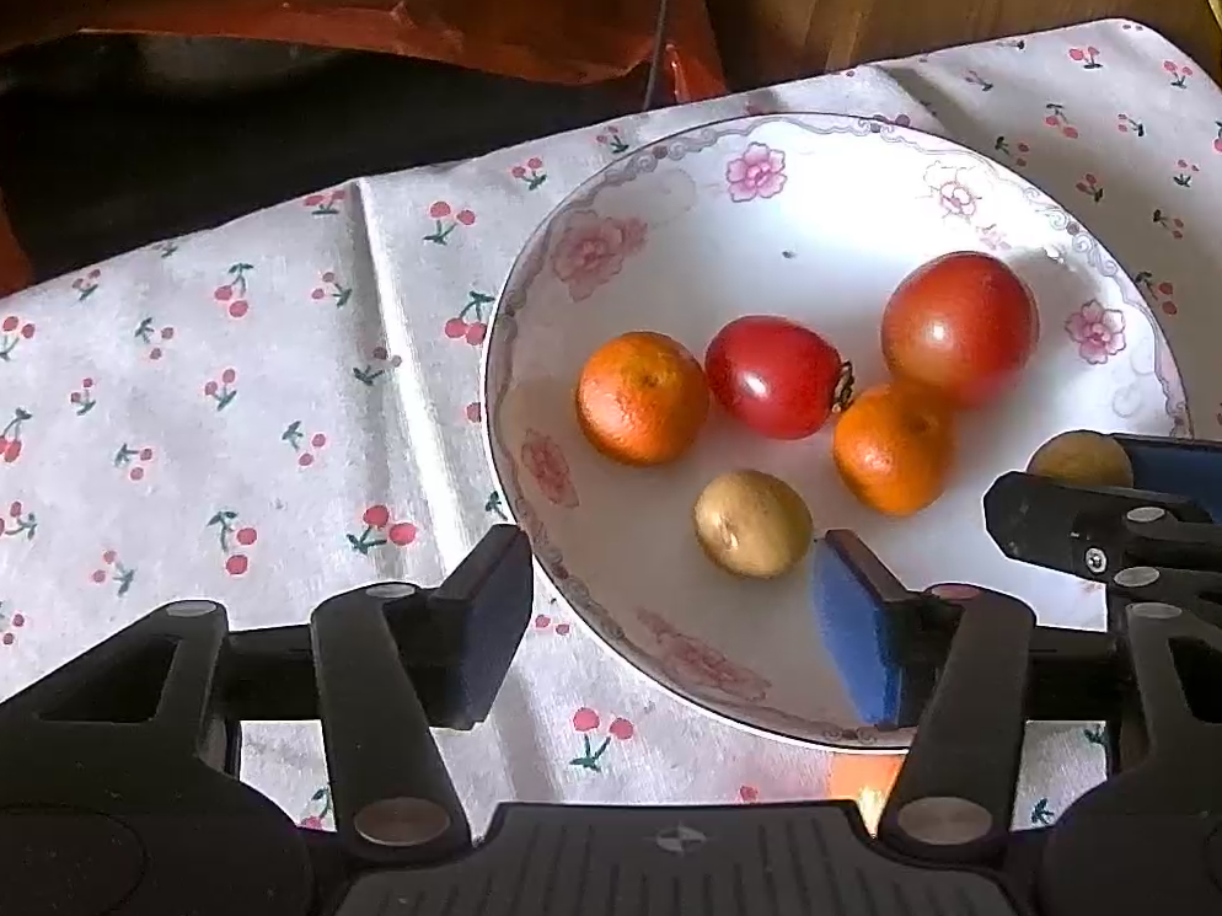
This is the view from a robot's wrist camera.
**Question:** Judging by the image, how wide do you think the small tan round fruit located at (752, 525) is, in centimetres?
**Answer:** 3 centimetres

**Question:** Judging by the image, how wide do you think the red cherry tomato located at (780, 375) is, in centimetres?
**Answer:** 3 centimetres

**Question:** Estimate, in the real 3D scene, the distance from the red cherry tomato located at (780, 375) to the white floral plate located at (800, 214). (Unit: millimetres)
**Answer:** 69 millimetres

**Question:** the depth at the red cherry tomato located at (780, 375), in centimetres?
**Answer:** 22 centimetres

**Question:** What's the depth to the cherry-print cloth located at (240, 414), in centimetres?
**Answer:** 23 centimetres

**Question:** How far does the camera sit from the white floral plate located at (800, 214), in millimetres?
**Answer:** 270 millimetres

